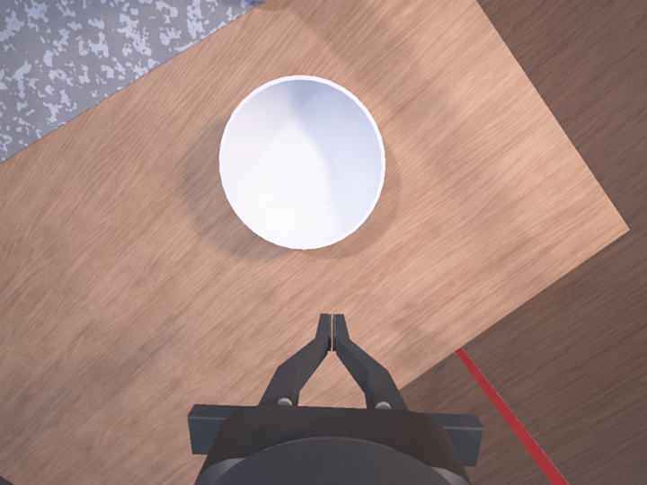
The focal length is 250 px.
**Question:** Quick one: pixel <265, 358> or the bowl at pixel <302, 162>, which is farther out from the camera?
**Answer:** pixel <265, 358>

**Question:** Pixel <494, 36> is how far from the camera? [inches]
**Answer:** The camera is 9 inches from pixel <494, 36>.

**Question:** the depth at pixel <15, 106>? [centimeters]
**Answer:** Roughly 26 centimeters.

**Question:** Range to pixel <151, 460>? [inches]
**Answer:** Depth: 15 inches.

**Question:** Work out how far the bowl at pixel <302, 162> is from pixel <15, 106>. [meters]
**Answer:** It comes to 0.31 meters.

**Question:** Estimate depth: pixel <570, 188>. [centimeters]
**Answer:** It's 27 centimeters away.

